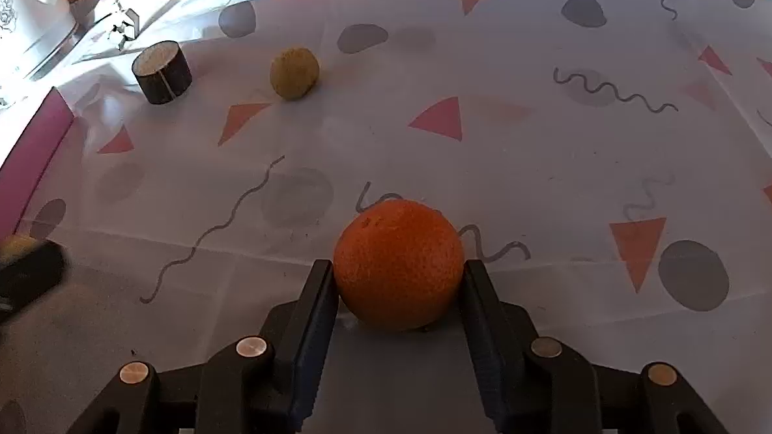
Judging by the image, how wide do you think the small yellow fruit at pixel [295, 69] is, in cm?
roughly 2.7 cm
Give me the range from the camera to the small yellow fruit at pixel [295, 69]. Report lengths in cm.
roughly 19.4 cm
